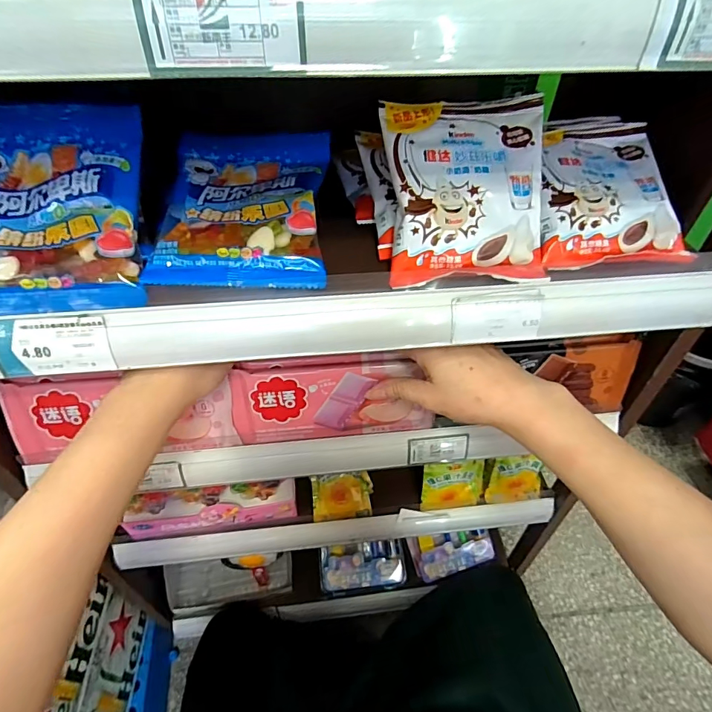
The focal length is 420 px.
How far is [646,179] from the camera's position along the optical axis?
1.069ft

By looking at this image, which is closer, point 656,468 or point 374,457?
point 656,468

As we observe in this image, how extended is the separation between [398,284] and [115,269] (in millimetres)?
193

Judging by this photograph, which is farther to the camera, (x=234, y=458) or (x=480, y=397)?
(x=234, y=458)

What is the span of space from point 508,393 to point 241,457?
10.48 inches

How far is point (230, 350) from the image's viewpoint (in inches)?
11.86

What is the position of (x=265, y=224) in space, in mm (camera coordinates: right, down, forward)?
(-64, -93, 301)

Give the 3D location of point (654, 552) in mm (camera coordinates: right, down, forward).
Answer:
(190, 125, 270)

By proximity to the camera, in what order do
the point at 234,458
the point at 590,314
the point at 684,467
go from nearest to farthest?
the point at 590,314
the point at 234,458
the point at 684,467

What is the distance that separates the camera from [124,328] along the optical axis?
28.2 centimetres

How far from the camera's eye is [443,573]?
717 mm

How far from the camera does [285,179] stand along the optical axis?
1.066 ft

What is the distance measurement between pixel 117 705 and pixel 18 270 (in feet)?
2.100

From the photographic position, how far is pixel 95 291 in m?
0.284

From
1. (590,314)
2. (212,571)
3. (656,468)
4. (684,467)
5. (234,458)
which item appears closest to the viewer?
(656,468)

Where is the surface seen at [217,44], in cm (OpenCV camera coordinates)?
(-5.6, -12.5, 17.0)

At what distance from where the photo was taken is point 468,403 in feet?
1.041

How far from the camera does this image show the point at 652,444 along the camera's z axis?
1091 millimetres

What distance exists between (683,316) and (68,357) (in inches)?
17.55

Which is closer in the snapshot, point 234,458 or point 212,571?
point 234,458

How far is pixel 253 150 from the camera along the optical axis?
348 mm

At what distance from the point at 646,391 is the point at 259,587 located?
2.134ft

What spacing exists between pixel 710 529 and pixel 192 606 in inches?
28.48
